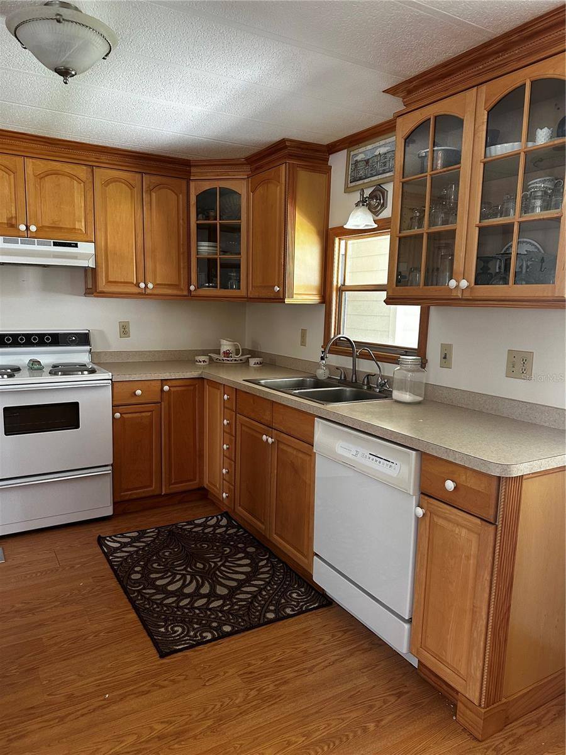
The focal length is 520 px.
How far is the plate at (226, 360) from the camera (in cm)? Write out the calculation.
Edge pixels: (210, 358), (248, 359)
Actual size ~ 29.2 cm
Apparent size = sqrt((248 - 210)**2 + (359 - 358)**2) = 38 px
Depth = focal length * actual size / apparent size = 520 * 29.2 / 38 = 399.6 cm
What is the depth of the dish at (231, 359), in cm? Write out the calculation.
Edge pixels: (208, 355), (249, 356)
Actual size ~ 31.4 cm
Apparent size = sqrt((249 - 208)**2 + (356 - 355)**2) = 41 px
Depth = focal length * actual size / apparent size = 520 * 31.4 / 41 = 398.2 cm
